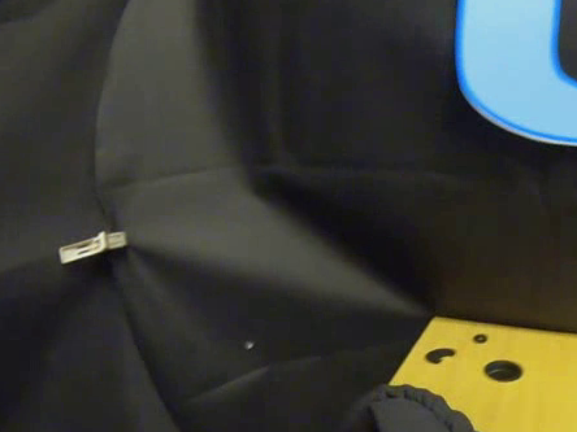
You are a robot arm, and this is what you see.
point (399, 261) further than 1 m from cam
No
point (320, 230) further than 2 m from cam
No
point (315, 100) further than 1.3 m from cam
No
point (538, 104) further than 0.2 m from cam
Yes
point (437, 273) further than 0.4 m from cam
Yes
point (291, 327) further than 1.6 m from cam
No
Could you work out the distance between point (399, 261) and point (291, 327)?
0.211 m
